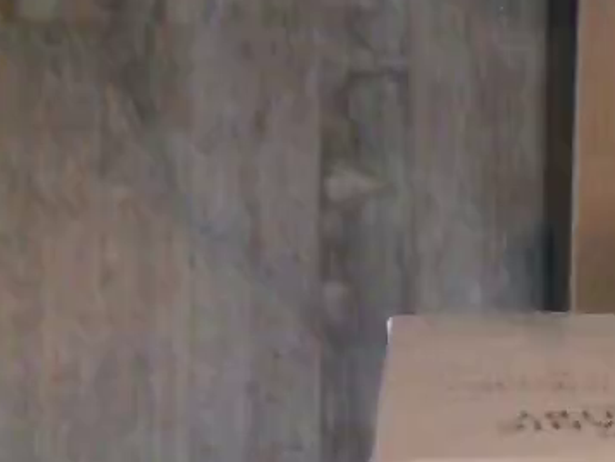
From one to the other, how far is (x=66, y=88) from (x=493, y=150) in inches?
7.09

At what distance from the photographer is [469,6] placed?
1.410 ft

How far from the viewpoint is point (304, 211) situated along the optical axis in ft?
1.431

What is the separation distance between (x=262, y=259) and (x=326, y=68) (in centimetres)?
8.5

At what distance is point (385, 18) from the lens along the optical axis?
431 millimetres

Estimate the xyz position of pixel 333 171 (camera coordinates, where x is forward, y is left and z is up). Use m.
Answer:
(0.435, -0.011, 0.025)

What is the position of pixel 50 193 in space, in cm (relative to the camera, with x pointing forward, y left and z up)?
(43.9, 10.7, 1.6)

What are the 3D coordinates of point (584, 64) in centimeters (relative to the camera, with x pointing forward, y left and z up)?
(36.2, -9.8, 5.9)

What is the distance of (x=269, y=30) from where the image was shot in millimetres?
432

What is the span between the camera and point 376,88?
0.432 meters

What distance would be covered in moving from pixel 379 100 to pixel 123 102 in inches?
4.21

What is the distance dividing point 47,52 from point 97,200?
0.064m

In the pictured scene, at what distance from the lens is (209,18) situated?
432 millimetres

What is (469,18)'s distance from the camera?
430 mm

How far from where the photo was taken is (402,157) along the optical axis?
434mm

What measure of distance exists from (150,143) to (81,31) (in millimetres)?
54

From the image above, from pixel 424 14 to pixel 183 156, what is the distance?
117 mm

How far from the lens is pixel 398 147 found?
0.434 metres
